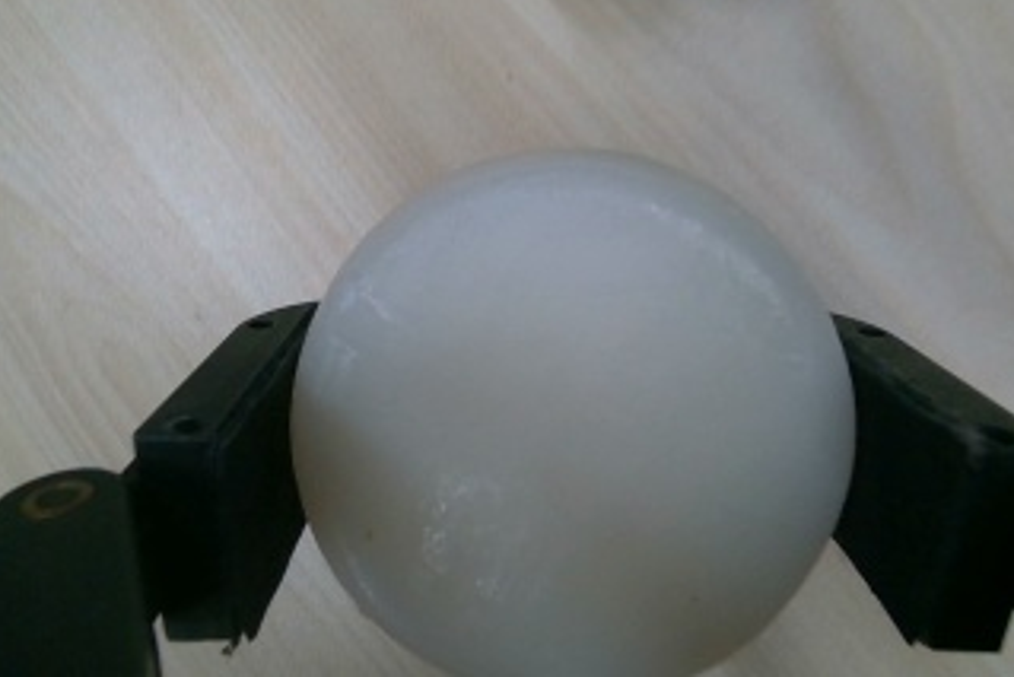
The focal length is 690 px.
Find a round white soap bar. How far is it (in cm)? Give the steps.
Pixel: (573, 414)
Opposite edges: (294, 414), (850, 414)
Apparent span = 850 - 294 = 556 px
Real span ~ 6.3 cm
Depth = focal length * real span / apparent span = 690 * 6.3 / 556 = 7.8 cm
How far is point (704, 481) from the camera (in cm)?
7.3
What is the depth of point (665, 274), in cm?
7.3
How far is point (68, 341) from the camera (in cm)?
17.0
